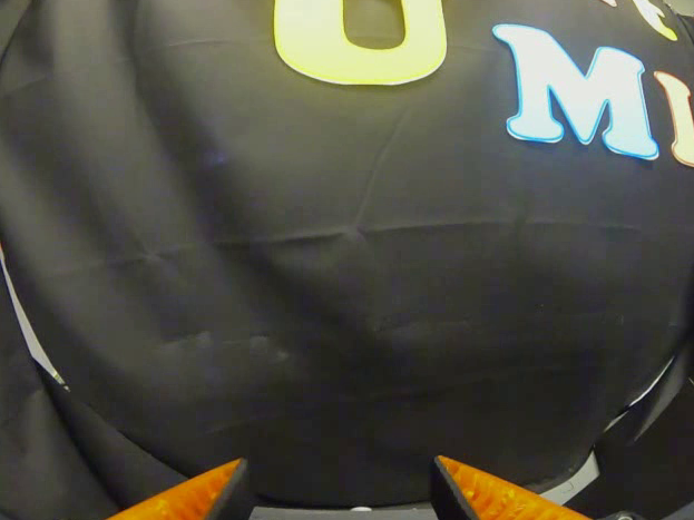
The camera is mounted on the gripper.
closest to cam between the spot at (125, 154) and the spot at (516, 157)? Looking at the spot at (125, 154) and the spot at (516, 157), what sits nearer the lens is the spot at (125, 154).
Tell me whether the spot at (139, 139) is closer to the camera than the spot at (134, 360). yes
If I'm looking through this camera, how far away is the spot at (214, 256)? The z-distance from the camera to the spot at (214, 256) is 52.0 centimetres.
Please tell me the depth of the spot at (345, 208) as seen from the camera. The estimated depth of the spot at (345, 208) from the camera is 54.4 centimetres.
Give an estimate of the distance between the spot at (134, 360) and the spot at (516, 157). The Euclidean distance from the spot at (134, 360) to the spot at (516, 157) measures 74.4 centimetres.
Give me the range from the camera to the spot at (404, 70). From the lens, the spot at (404, 70) is about 49.5 centimetres away.
